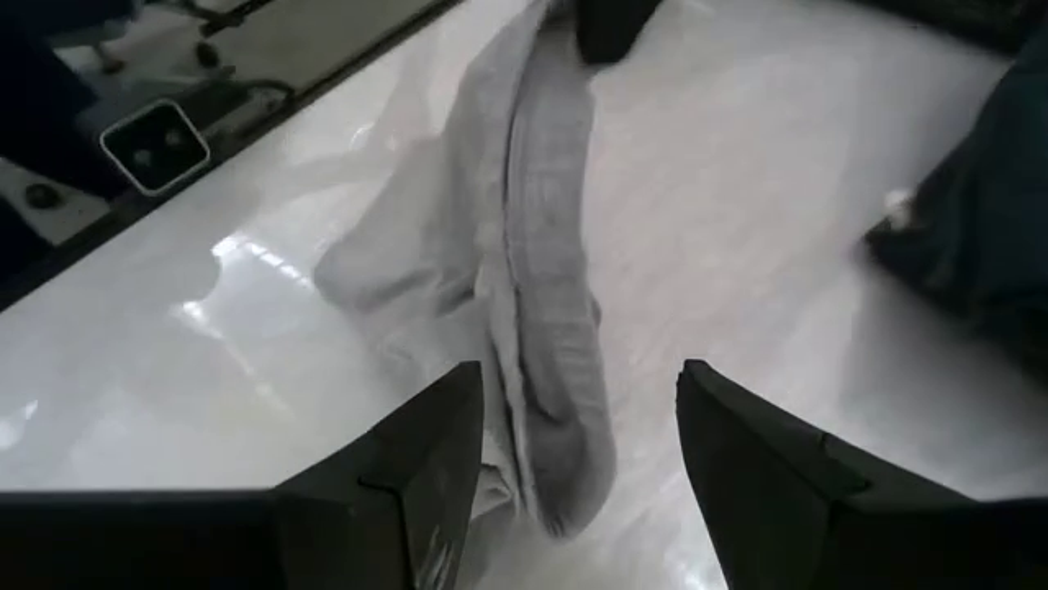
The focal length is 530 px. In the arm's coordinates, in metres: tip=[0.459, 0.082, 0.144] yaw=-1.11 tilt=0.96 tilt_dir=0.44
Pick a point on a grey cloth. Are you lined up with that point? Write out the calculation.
Grey cloth: pixel (452, 271)
Going straight down, the gripper lands at: (542, 523)
Error right in the picture ≈ -0.041 m
Error up in the picture ≈ 0.099 m
Picture right, in the arm's axes = (cos(yaw), sin(yaw)) = (cos(-1.11), sin(-1.11)) = (0.445, -0.896)
Picture up, in the arm's axes = (-sin(yaw), cos(yaw)) = (0.896, 0.445)
Move = error right × picture right + error up × picture up = -0.041 × (0.445, -0.896) + 0.099 × (0.896, 0.445) = (0.070, 0.081) m
Target = tip + move = (0.459, 0.082) + (0.070, 0.081) = (0.529, 0.163) m
Length of the move = √(0.070² + 0.081²) = 0.107 m
Lined up (within 0.02 m)? 0.107 ≥ 0.02, so no
